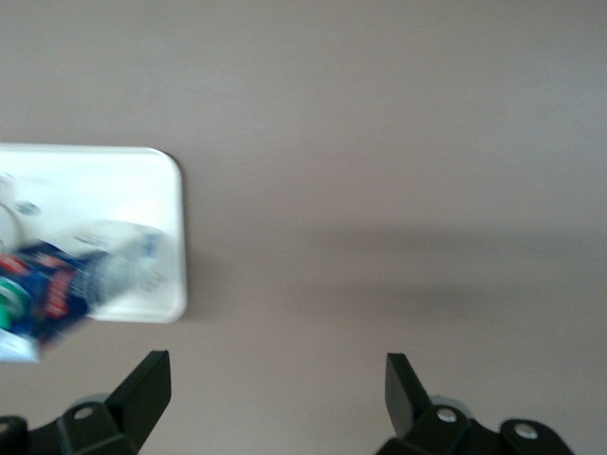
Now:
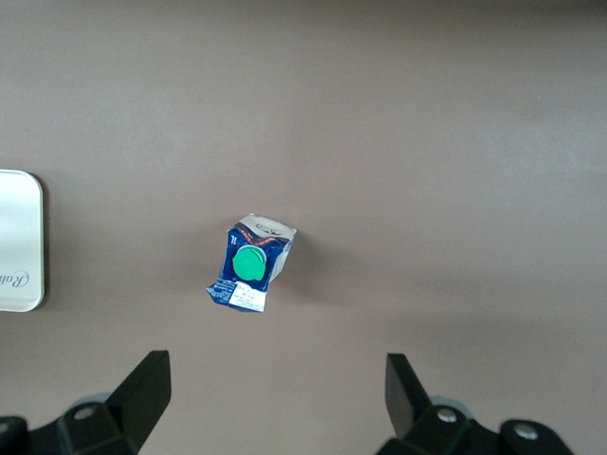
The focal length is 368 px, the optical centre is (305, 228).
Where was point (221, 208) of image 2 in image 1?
[411, 185]
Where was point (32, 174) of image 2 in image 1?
[168, 154]
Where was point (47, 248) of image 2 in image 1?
[187, 245]
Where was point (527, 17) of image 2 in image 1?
out of view
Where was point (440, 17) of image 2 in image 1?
out of view
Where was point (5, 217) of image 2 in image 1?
[134, 208]
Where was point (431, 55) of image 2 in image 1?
out of view
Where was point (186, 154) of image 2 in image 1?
[366, 116]
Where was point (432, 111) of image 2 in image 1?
out of view
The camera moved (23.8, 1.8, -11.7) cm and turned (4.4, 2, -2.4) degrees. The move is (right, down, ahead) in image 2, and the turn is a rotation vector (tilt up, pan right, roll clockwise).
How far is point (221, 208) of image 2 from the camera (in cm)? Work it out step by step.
Match in image 1: (411, 185)
Lens distortion: small
With the camera's turn undone = (411, 185) rotated by (-4.4, -2, 2.4) degrees = (398, 218)
Shift in x = 398 - 221 = 177 px
Pixels from centre = 398 - 305 = 93 px
Depth = (focal length * move right - pixels from centre * move ahead) / shift = (368 * 23.8 - 93 * (-11.7)) / 177 = (8758.4 - (-1088.1)) / 177 = 9846.5 / 177 = 55.6 cm
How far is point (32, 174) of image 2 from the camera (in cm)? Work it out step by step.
Match in image 1: (168, 154)
Lens distortion: small
With the camera's turn undone = (168, 154) rotated by (-4.4, -2, 2.4) degrees = (158, 176)
Shift in x = 158 - 32 = 126 px
Pixels from centre = 158 - 305 = -147 px
Depth = (focal length * move right - pixels from centre * move ahead) / shift = (368 * 23.8 - (-147) * (-11.7)) / 126 = (8758.4 - 1719.9) / 126 = 7038.5 / 126 = 55.9 cm
